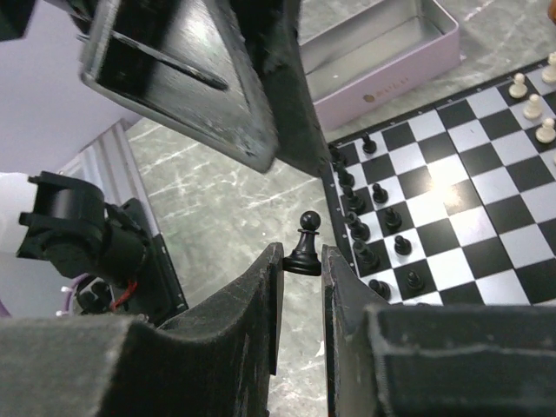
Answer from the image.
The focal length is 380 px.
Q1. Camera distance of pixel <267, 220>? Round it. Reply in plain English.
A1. Looks like 45 cm.

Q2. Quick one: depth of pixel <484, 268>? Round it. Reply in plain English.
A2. I'd estimate 30 cm.

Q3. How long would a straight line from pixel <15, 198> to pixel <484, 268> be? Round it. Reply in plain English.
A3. Just about 42 cm.

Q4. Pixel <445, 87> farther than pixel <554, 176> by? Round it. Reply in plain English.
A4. It's 11 cm farther away.

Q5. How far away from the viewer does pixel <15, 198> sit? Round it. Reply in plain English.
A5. Approximately 37 cm.

